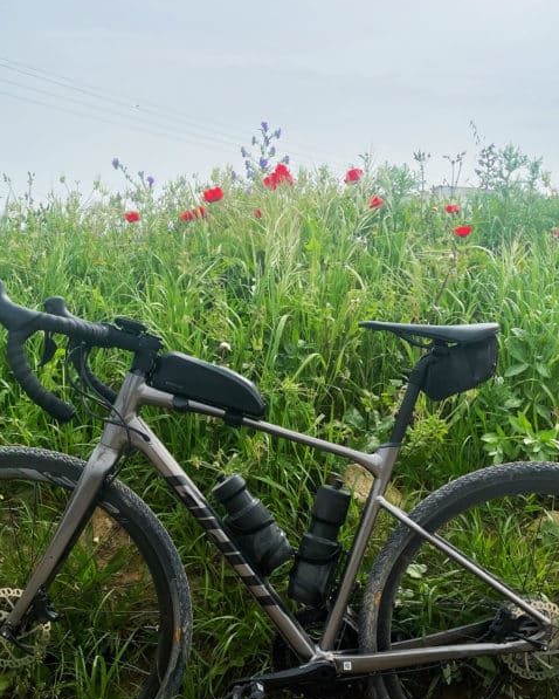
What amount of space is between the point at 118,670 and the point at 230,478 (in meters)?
0.85

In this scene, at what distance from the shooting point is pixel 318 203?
6008 mm

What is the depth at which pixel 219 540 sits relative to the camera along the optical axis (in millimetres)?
3288

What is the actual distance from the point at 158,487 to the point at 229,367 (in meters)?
0.67

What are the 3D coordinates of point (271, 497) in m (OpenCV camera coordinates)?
(-0.03, 0.55, 3.81)

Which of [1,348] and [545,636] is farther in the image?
[1,348]

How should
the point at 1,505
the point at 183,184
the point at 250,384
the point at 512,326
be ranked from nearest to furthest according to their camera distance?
the point at 250,384 → the point at 1,505 → the point at 512,326 → the point at 183,184

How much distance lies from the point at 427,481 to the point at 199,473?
2.90 feet

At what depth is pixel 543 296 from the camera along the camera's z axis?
4669 mm

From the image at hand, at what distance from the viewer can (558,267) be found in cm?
578

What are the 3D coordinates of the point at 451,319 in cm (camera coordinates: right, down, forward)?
(79, -14, 472)

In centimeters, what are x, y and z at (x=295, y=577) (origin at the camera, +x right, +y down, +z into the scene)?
(5, 74, 335)

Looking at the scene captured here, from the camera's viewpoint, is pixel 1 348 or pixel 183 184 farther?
pixel 183 184

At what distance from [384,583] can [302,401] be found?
985 mm

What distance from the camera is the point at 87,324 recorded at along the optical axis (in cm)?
315

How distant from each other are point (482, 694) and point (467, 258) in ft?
7.48

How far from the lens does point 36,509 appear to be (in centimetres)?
383

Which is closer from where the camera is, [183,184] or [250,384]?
[250,384]

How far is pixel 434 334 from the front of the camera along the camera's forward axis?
3.23 metres

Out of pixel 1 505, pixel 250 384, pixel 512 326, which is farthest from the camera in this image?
pixel 512 326

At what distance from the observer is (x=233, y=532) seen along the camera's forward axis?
3.33 meters

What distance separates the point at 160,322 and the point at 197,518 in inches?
53.7

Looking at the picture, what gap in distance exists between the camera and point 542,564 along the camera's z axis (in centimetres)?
361
